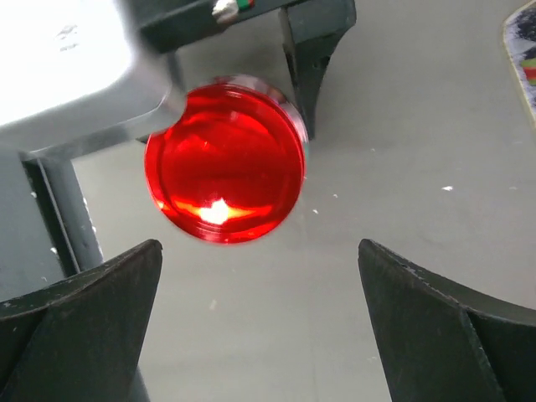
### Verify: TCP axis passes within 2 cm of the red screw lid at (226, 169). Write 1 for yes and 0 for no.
0

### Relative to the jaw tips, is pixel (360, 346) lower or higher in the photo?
Lower.

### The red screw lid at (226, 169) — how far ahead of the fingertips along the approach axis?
1.0 cm.

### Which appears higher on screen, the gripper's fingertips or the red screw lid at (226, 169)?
The red screw lid at (226, 169).

